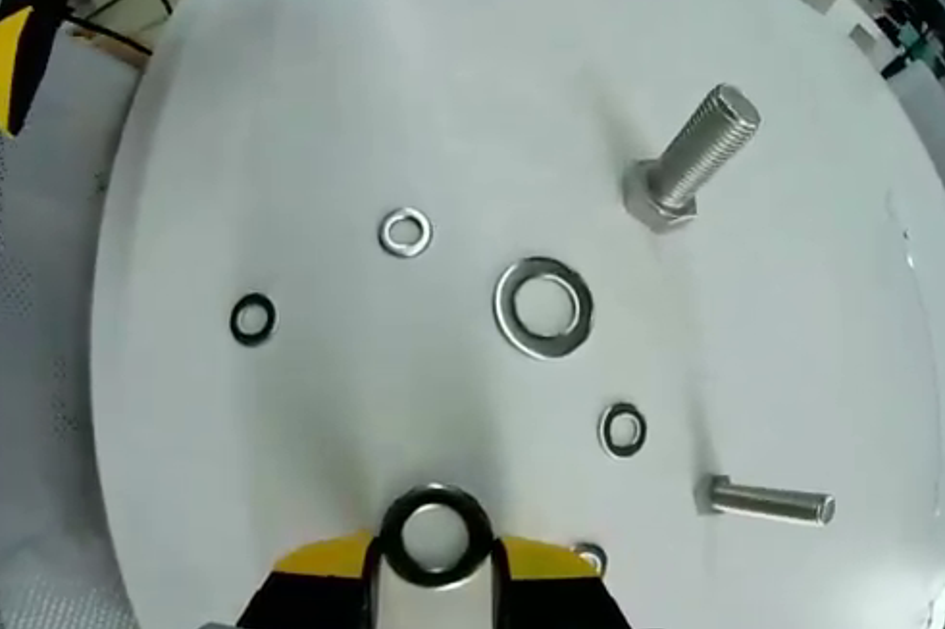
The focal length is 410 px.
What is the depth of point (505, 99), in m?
0.150
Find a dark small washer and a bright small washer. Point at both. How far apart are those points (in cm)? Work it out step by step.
Dark small washer: pixel (235, 318), depth: about 13.6 cm
Bright small washer: pixel (405, 233), depth: about 13.9 cm
Offset in the image plane: about 6.8 cm
Depth offset = 13.9 - 13.6 = 0.3 cm
Total distance = sqrt(offset in the image plane^2 + depth offset^2) = sqrt(6.8^2 + 0.3^2) = 6.8 cm
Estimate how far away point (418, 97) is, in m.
0.151
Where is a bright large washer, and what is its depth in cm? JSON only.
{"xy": [509, 308], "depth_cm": 13.3}
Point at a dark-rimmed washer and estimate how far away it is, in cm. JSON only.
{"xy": [434, 495], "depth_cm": 12.4}
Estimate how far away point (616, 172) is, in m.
0.143
